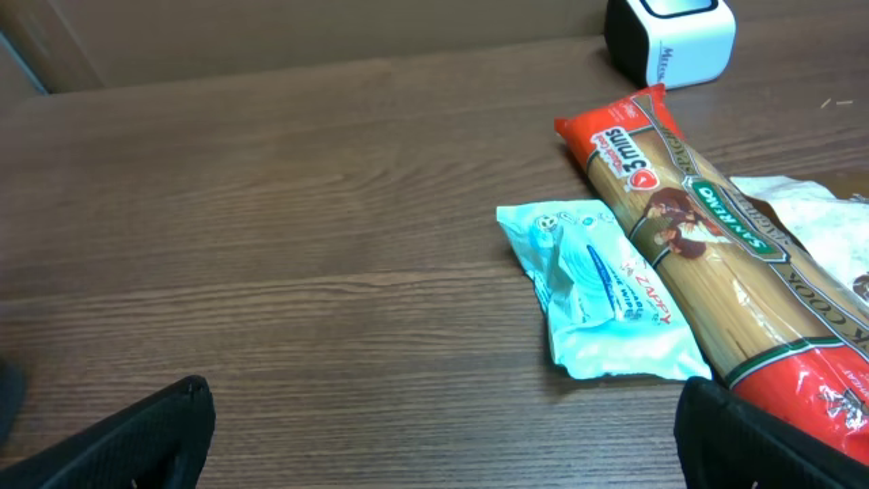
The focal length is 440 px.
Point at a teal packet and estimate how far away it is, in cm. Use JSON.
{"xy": [619, 330], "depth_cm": 23.4}
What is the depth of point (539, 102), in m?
0.457
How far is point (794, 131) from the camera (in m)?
0.378
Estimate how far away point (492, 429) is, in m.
0.227
